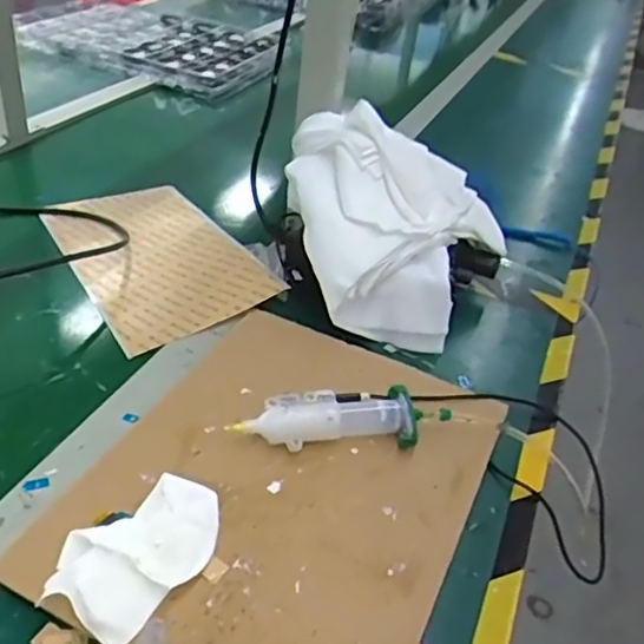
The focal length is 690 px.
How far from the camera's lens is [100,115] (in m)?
1.071

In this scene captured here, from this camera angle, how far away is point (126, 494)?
0.474 meters

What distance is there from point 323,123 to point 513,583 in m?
0.472

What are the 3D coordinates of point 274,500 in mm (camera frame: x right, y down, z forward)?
(-34, 125, 484)

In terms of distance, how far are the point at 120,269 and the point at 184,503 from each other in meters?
0.334

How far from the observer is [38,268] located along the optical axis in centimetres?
71.0

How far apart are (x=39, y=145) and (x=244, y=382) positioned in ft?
1.948

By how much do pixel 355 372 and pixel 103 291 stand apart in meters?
0.271

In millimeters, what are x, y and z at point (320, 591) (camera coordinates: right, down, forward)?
(-1, 168, 430)

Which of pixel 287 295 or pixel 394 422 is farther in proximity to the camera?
pixel 287 295

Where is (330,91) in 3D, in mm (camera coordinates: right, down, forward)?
(9, -239, 715)

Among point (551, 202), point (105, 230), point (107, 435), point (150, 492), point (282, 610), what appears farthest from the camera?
point (551, 202)

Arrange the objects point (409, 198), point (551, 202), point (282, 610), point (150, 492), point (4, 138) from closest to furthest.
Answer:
point (282, 610) → point (150, 492) → point (409, 198) → point (4, 138) → point (551, 202)

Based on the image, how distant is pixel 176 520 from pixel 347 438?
14.7cm

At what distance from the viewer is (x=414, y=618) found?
0.432 meters

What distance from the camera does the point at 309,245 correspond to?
65.1 cm

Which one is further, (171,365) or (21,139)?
(21,139)

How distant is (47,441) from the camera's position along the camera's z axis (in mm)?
521

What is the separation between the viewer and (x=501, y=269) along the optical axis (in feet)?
2.557

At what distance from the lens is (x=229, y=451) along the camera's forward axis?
1.676 feet

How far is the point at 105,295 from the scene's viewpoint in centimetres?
68.4

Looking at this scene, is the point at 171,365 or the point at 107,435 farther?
the point at 171,365

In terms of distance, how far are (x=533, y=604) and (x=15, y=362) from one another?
106.2cm
